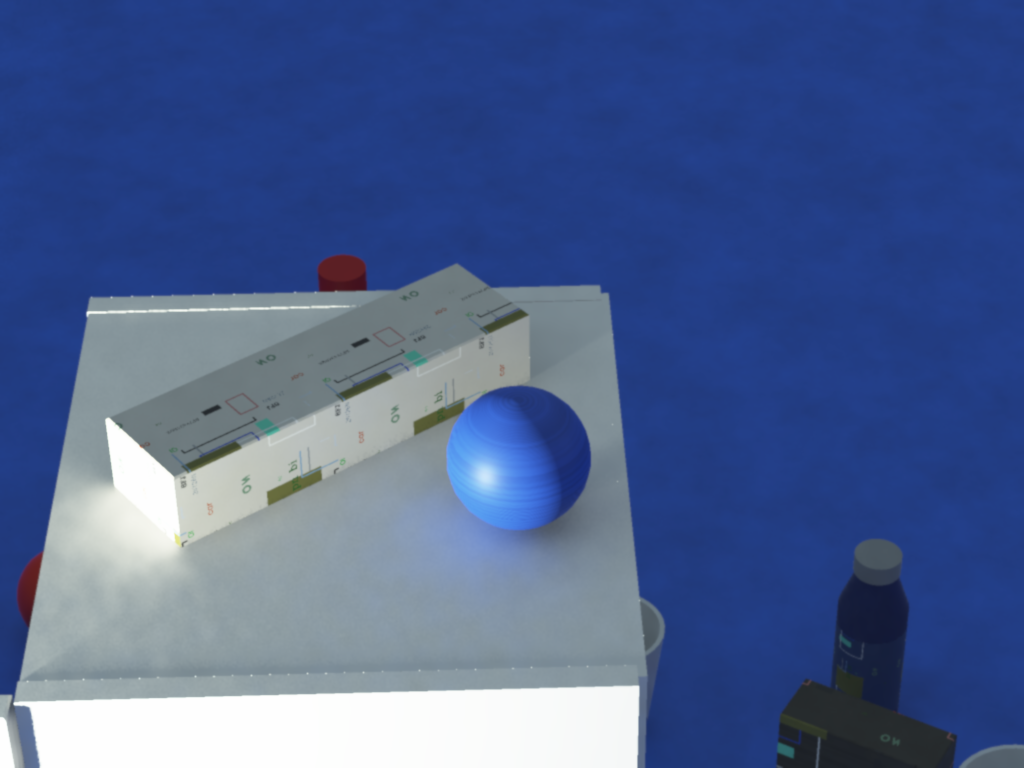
Give me the range from the camera to the ball @ (518,457). Reply in plain English. From where the picture was taken, the ball @ (518,457) is about 0.97 m away.
I'm trying to figure out if the bottle @ (872,627) or the box @ (316,403) is closer to the camera. Which? Reply in plain English. Looking at the bottle @ (872,627) and the box @ (316,403), what sits nearer the lens is the box.
I'd like to know the distance between the ball @ (518,457) and the box @ (316,403). Reply in plain English. The 3D distance between the ball @ (518,457) and the box @ (316,403) comes to 0.10 m.
What's the distance from my viewpoint to the point at (758,599)? Reply in plain English. The point at (758,599) sits 1.77 m from the camera.
The point at (659,625) — depth? Reply in plain English. The point at (659,625) has a depth from the camera of 1.62 m.
Work out how far the point at (898,569) is from the camera's viewpoint. Reply in plain English. Looking through the camera, the point at (898,569) is about 1.59 m away.
How far from the point at (758,599) is the point at (659,625)? Reply in plain English. A straight line from the point at (659,625) to the point at (758,599) would be 0.17 m long.
